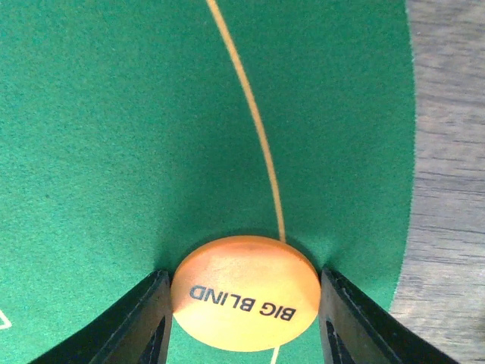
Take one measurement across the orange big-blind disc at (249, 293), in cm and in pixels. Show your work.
Actual span ≈ 4.5 cm
Edges: (171, 293), (320, 293)
Span in the image = 320 - 171 = 149 px
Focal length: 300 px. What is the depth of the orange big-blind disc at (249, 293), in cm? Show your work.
Depth = focal length * actual span / span in the image = 300 * 4.5 / 149 = 9.1 cm
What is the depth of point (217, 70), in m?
0.066
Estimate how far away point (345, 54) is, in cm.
6.5
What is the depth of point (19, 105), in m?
0.069
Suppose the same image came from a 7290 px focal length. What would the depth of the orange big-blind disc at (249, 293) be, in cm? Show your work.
Depth = focal length * actual span / span in the image = 7290 * 4.5 / 149 = 220.2 cm
